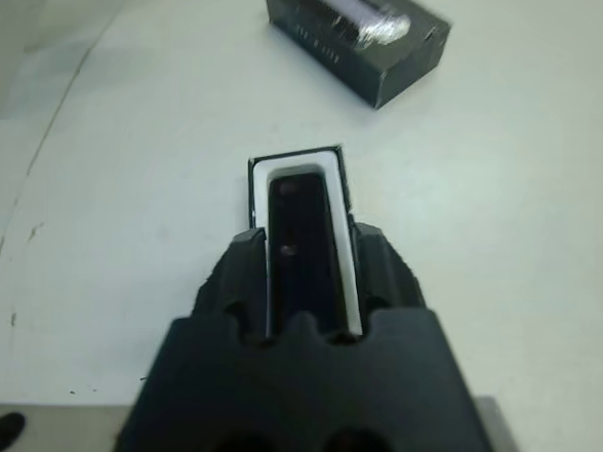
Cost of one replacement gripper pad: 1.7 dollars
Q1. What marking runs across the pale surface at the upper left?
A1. A thin dark line runs diagonally across the pale surface there.

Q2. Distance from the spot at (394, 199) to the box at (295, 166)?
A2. about 2.2 in

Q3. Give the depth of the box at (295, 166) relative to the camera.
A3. about 5.9 in

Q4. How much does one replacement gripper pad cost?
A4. 1.7 dollars

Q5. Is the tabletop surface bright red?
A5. No, it isn't.

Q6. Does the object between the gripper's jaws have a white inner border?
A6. Yes, it does.

